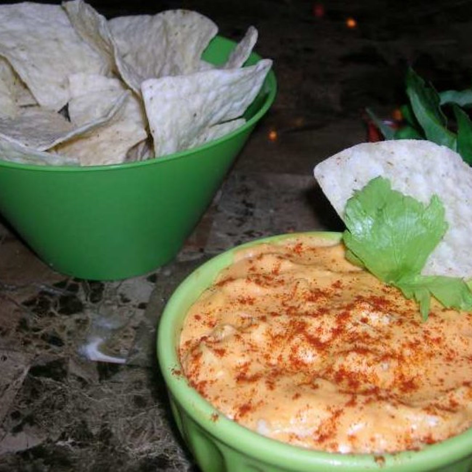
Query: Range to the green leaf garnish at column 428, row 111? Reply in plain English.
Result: The depth is 57.0 centimeters.
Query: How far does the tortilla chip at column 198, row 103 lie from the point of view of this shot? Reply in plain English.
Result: About 55.0 centimeters.
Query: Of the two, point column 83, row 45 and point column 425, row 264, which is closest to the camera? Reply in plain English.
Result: Point column 425, row 264 is nearer the lens.
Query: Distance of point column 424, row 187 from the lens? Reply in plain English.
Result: It's 48.3 centimeters away.
